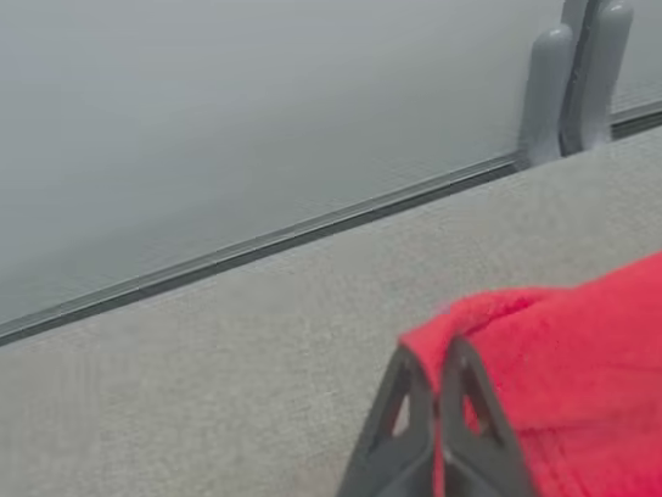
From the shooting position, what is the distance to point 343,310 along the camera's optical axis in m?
0.307

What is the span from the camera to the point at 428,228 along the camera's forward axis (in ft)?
1.087

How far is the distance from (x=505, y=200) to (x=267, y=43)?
0.844 ft

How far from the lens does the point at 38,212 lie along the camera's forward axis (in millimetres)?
509

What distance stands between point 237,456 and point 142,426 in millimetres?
47

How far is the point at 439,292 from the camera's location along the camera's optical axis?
0.304 metres

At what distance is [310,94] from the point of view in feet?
1.809

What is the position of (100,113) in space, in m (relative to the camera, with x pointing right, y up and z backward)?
(-0.168, 0.099, -0.490)

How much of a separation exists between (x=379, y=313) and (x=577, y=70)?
16.19 inches

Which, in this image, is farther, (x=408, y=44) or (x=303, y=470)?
(x=408, y=44)

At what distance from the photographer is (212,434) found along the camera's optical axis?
10.97 inches

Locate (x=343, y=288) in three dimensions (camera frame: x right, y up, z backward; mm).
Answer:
(7, -21, -317)

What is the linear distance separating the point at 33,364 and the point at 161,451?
8.9 cm

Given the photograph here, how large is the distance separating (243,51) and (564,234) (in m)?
0.303

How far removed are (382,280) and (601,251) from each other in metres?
0.118

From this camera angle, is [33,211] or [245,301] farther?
[33,211]

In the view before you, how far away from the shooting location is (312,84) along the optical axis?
54.2cm

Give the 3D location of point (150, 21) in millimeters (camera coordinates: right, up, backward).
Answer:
(-125, 159, -459)

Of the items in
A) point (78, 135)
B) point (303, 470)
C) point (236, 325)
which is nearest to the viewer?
point (303, 470)

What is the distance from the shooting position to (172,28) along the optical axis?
1.535 feet

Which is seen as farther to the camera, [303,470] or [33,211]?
[33,211]

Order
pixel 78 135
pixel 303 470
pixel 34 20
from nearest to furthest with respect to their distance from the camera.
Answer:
pixel 303 470 → pixel 34 20 → pixel 78 135

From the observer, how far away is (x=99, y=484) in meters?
0.274
